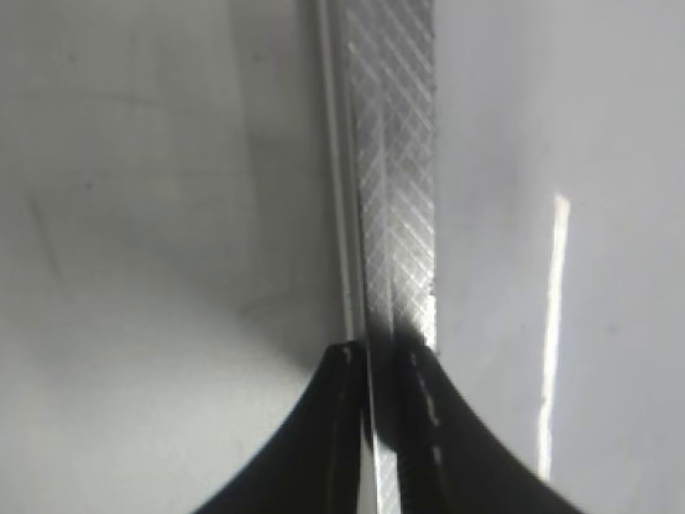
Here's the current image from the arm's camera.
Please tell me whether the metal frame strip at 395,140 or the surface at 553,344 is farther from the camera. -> Between the metal frame strip at 395,140 and the surface at 553,344, the object deeper in the scene is the surface at 553,344.
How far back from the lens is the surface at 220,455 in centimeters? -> The camera depth at the surface at 220,455 is 12.3 cm.
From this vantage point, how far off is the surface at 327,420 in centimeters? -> The distance from the camera to the surface at 327,420 is 9.1 cm.
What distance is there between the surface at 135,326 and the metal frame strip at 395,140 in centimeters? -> Going straight from the surface at 135,326 to the metal frame strip at 395,140 covers 5.4 cm.
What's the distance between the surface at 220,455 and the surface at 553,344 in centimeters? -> In the real scene, the surface at 220,455 and the surface at 553,344 are separated by 7.3 cm, point to point.
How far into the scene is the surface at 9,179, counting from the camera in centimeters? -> From the lens, the surface at 9,179 is about 9.1 cm away.
